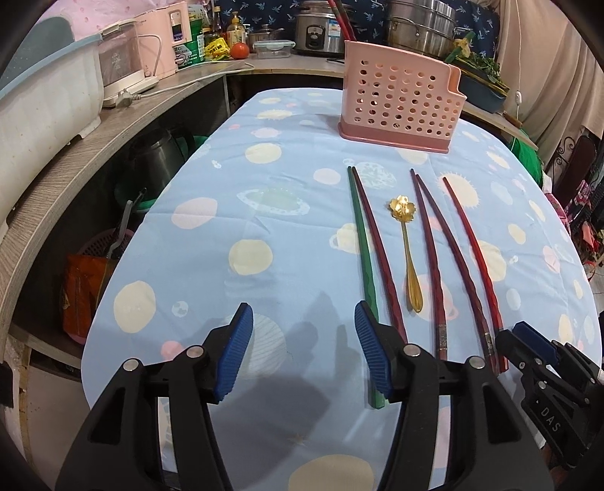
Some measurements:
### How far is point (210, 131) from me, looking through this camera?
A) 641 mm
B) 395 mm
A

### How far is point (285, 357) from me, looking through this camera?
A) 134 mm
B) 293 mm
A

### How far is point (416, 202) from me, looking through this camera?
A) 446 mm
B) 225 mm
B

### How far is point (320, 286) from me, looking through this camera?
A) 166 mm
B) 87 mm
A

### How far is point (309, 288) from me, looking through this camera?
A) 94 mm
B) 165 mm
B

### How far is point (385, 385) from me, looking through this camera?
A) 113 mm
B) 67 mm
B

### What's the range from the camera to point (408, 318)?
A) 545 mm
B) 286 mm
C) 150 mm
C

